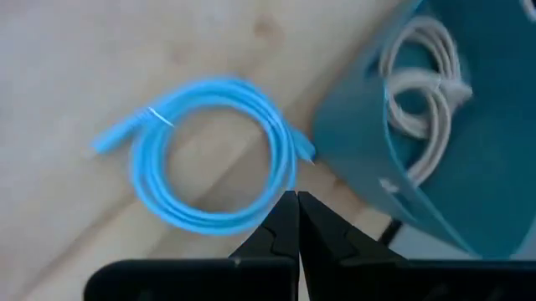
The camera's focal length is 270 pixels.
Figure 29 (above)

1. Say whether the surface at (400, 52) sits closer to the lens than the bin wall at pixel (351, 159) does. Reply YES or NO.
NO.
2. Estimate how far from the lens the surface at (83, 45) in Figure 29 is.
205 mm.
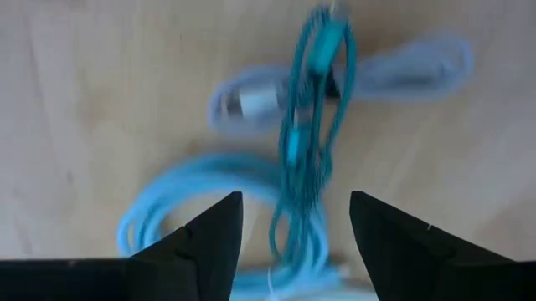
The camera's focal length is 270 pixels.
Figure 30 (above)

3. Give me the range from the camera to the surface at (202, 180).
172 mm.
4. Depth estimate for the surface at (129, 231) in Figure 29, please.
217 mm.
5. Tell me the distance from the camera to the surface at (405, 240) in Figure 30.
69 mm.
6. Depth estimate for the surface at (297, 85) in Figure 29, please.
276 mm.
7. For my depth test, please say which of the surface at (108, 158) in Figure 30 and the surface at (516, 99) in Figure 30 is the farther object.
The surface at (108, 158) in Figure 30.
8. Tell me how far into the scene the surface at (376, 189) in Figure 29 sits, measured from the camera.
227 mm.
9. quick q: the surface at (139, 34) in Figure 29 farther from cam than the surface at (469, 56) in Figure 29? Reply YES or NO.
NO.
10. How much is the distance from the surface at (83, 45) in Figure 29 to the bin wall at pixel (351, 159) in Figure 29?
227 mm.
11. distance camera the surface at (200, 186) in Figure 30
175 mm.
